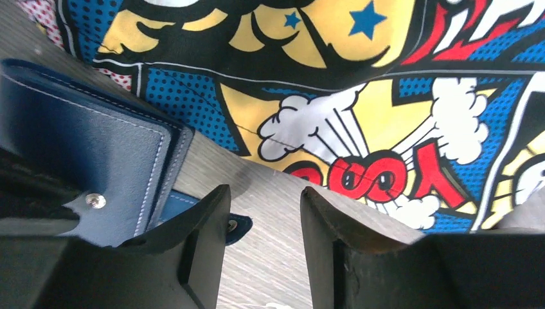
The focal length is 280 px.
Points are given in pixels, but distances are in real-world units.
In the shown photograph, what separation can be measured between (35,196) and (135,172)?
0.037m

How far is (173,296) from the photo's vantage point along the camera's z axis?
0.206ft

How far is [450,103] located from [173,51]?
14.1 cm

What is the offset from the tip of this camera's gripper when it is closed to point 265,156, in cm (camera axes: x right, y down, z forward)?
(0.1, -1.9, 0.1)

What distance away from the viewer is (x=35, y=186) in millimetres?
107

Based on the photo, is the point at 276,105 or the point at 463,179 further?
the point at 463,179

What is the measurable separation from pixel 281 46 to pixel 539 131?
0.154 m

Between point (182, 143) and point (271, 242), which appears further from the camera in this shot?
point (271, 242)

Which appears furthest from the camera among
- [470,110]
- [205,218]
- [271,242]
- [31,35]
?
[271,242]

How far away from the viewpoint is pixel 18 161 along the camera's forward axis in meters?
0.100

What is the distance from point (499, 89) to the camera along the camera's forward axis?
0.145 m

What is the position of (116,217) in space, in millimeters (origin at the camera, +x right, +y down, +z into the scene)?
(-78, 30, 140)

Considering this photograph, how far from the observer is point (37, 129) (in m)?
0.116

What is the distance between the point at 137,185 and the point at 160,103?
0.041m

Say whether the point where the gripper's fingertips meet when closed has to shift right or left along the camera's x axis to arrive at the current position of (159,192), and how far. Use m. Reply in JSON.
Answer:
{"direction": "left", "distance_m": 0.054}

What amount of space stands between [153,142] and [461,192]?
179 mm

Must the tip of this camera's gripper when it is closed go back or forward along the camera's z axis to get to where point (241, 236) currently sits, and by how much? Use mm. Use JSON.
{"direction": "forward", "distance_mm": 27}

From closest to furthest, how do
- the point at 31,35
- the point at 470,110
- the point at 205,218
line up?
the point at 205,218
the point at 31,35
the point at 470,110

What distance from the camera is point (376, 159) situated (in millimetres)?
158

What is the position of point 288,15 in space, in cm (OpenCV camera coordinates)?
(0.8, -6.1, 11.8)

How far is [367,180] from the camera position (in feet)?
0.540

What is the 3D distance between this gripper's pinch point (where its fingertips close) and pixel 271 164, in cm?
1.6

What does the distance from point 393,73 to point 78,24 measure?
13.6 centimetres

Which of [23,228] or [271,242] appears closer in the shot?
[23,228]

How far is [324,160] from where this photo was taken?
15.6 cm

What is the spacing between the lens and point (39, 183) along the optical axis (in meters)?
0.109

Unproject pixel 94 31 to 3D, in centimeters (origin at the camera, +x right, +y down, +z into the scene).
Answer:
(-6.8, -4.9, 10.7)
